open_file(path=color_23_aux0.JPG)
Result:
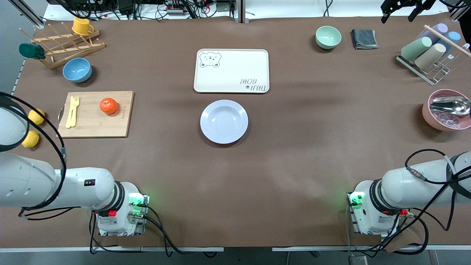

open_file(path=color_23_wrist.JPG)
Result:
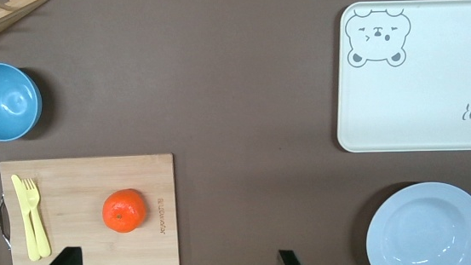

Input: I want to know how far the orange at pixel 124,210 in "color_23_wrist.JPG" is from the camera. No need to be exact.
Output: Approx. 57 centimeters.
